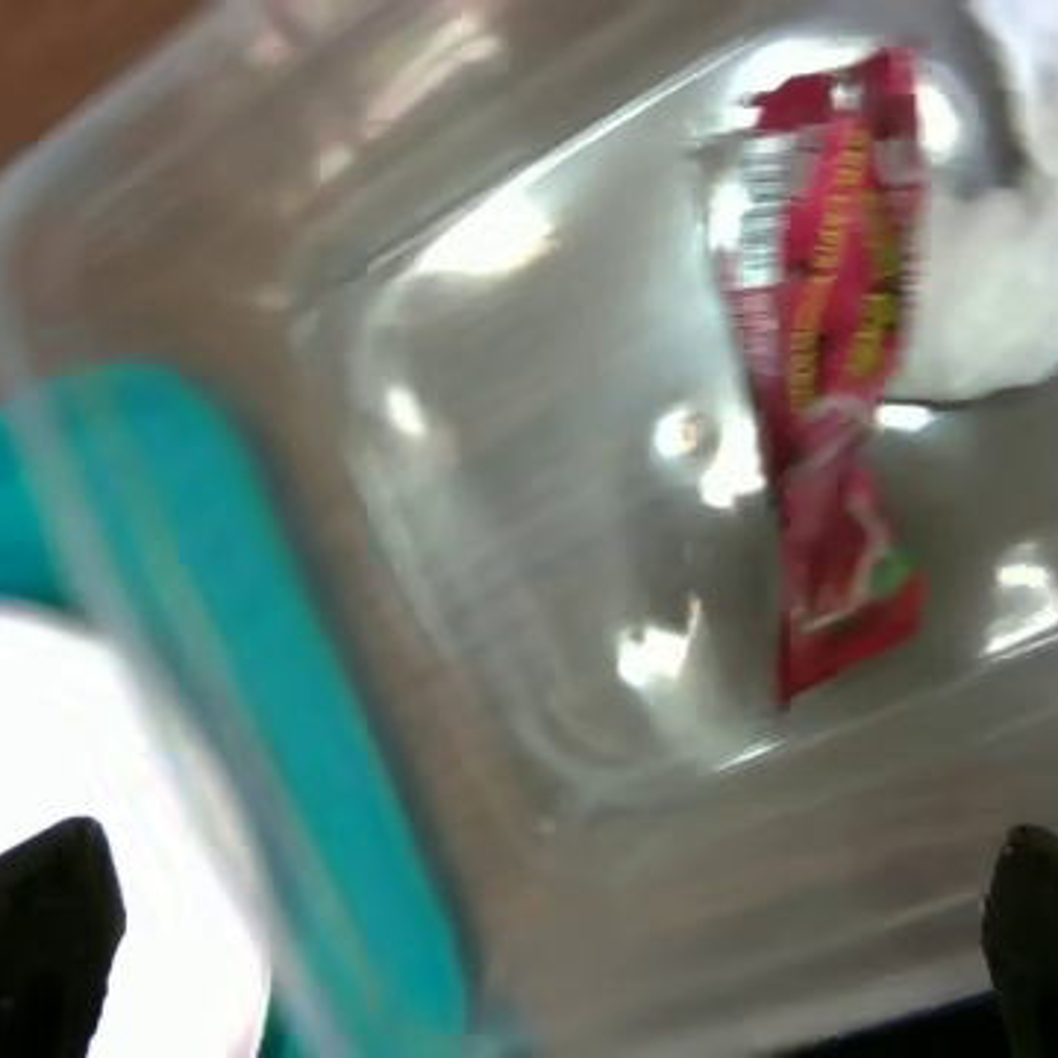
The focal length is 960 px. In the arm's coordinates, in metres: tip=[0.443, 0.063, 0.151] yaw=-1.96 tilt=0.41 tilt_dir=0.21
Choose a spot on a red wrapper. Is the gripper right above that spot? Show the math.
Red wrapper: at (833, 171)
Spot straight below the gripper: (697, 610)
Offset right in the image ≈ 0.030 m
Offset up in the image ≈ 0.099 m
Image right, in the arm's axes = (cos(yaw), sin(yaw)) = (cos(-1.96), sin(-1.96)) = (-0.379, -0.925)
Image up, in the arm's axes = (-sin(yaw), cos(yaw)) = (0.925, -0.379)
Move = offset right · image right + offset up · image up = 0.030 · (-0.379, -0.925) + 0.099 · (0.925, -0.379) = (0.080, -0.065) m
Goal = tip + move = (0.443, 0.063) + (0.080, -0.065) = (0.523, -0.002) m
Length of the move = √(0.080² + (-0.065)²) = 0.103 m
Lined up (within 0.02 m)? 0.103 ≥ 0.02, so no
